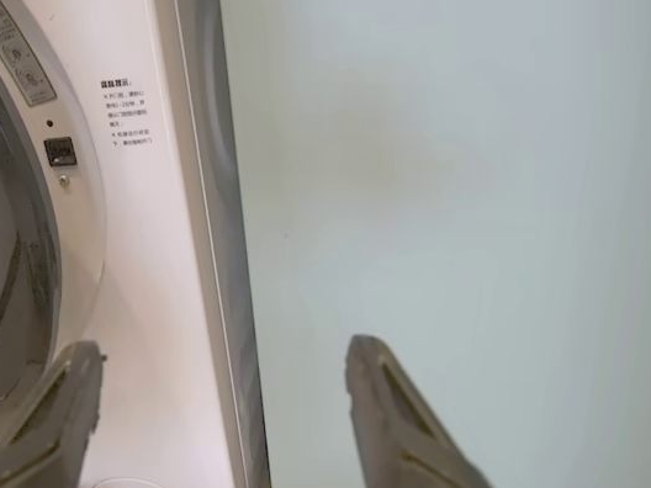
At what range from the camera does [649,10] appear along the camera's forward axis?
1.320ft

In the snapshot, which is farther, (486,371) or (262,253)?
(486,371)

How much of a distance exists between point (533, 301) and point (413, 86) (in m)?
0.196

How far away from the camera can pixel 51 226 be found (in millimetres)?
416

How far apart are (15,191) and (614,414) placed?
1.705ft

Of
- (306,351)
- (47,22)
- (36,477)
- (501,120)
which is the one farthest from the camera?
(306,351)

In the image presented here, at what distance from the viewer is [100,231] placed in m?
0.458

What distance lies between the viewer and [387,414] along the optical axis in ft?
0.285

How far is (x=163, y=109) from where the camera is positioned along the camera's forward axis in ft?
1.328

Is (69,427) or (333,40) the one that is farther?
(333,40)

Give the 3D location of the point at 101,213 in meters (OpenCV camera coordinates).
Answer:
(-0.173, -0.023, 0.448)

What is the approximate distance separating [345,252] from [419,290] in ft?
0.219

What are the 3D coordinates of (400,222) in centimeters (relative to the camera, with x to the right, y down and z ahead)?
(5.4, -1.5, 46.0)

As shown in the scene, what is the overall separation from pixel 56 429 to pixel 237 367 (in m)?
0.465

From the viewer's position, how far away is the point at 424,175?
0.444m

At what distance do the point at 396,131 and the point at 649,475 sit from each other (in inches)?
15.97

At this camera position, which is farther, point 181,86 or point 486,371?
point 486,371

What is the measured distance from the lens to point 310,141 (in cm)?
42.8

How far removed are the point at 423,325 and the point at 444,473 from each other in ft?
1.420

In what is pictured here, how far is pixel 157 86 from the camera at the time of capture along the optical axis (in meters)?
0.398

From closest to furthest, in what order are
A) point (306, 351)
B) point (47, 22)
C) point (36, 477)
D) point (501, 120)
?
point (36, 477), point (47, 22), point (501, 120), point (306, 351)

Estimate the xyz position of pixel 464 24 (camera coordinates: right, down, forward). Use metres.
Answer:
(0.085, -0.137, 0.400)

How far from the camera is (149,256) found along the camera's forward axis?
459 mm
